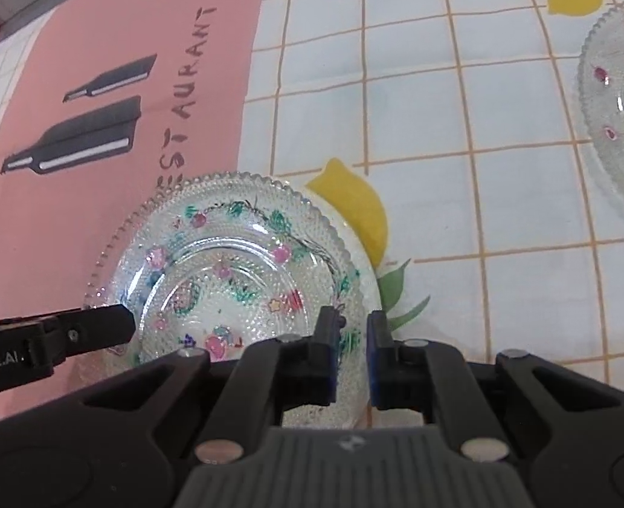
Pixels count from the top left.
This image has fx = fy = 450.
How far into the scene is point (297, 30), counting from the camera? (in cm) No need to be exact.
25 centimeters

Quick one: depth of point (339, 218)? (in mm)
181 millimeters

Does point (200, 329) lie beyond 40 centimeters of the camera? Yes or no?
No

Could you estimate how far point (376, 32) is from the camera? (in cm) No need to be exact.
23 centimeters

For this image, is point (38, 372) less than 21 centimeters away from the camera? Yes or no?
Yes

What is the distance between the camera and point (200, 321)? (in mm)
200 millimeters

